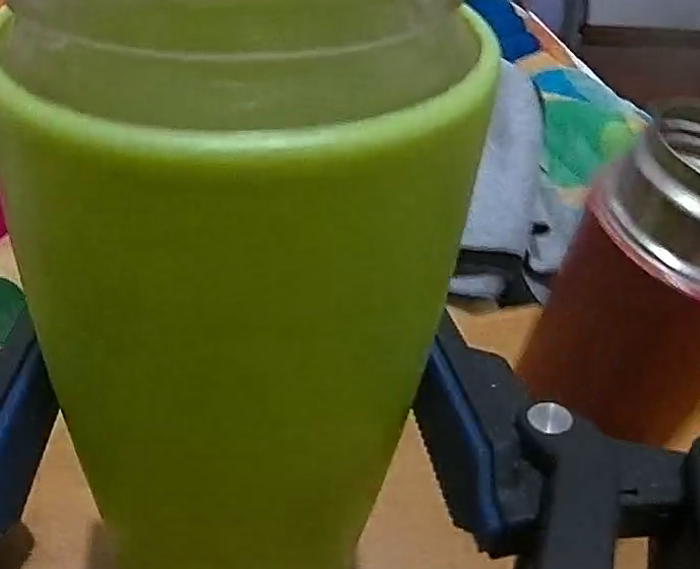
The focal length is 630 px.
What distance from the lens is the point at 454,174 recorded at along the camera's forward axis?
0.062 m

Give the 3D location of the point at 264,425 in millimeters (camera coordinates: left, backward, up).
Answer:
(10, -73, -17)

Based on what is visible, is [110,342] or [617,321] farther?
[617,321]

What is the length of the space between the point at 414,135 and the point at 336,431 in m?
0.043

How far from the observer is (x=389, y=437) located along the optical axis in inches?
3.83

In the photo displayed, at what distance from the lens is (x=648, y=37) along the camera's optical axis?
81.63 inches

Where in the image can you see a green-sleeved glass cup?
(238, 294)

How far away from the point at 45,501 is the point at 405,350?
0.509 ft

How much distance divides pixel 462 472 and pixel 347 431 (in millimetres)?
17

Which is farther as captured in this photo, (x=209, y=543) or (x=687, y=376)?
(x=687, y=376)

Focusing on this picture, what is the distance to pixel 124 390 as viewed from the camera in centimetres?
6.9

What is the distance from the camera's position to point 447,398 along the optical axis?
9.1 centimetres

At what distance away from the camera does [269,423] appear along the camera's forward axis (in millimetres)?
73

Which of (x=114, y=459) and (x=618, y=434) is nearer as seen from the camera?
(x=114, y=459)

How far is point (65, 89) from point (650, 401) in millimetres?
154

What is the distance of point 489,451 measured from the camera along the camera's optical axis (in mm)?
80

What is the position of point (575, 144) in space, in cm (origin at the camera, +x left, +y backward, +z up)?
(-20.5, -52.4, 11.4)

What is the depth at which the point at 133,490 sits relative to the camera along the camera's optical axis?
8.9 cm
